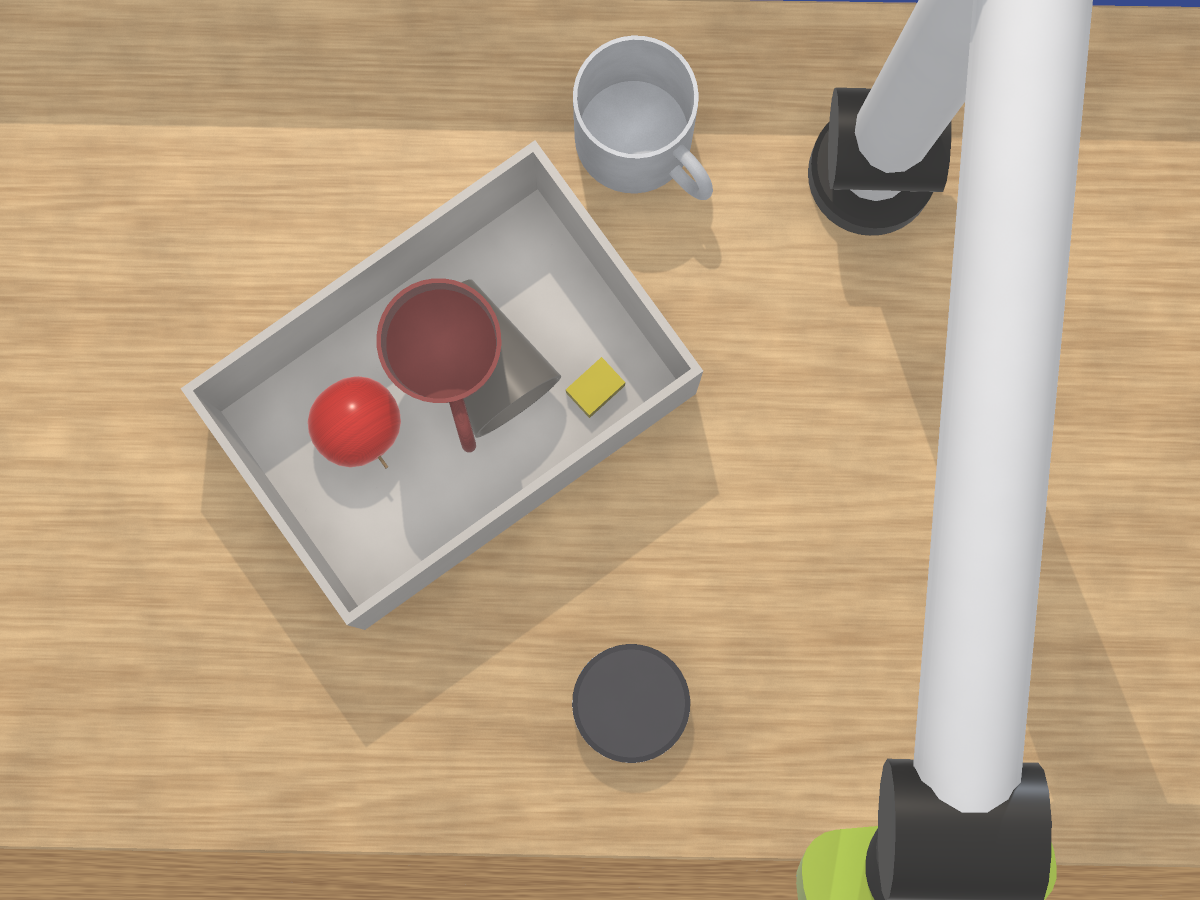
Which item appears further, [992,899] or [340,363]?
[340,363]

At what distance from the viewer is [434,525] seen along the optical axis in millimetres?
1665

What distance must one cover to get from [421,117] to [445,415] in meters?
0.227

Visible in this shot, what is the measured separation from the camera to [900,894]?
1139 millimetres

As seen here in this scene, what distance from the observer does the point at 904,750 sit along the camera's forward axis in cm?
165.0

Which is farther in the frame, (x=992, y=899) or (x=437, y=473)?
(x=437, y=473)

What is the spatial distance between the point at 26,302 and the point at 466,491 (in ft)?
1.176

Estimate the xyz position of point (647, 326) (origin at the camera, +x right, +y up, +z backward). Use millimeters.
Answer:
(34, 89, -1627)

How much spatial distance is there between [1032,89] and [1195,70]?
2.391 ft

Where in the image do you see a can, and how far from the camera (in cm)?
(631, 703), 161.9 cm

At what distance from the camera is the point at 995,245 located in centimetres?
105.4

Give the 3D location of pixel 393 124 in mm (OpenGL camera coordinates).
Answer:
(-155, 245, -1700)

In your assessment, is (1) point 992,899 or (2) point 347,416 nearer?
(1) point 992,899

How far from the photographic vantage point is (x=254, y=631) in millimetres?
1659

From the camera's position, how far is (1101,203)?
5.557 ft

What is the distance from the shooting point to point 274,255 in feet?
5.542

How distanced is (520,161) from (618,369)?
187mm

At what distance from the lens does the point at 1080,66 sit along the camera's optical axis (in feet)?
3.409
